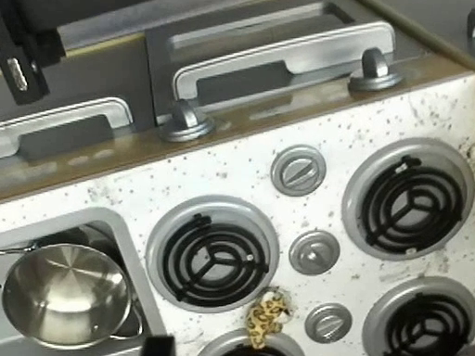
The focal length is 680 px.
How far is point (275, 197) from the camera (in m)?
0.638
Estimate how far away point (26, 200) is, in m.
0.614
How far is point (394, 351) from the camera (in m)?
0.745
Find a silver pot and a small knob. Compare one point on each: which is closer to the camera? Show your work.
Silver pot: at (65, 290), depth ≈ 68.7 cm
Small knob: at (378, 77), depth ≈ 61.3 cm
Comparison: 61.3 < 68.7
Closer: small knob
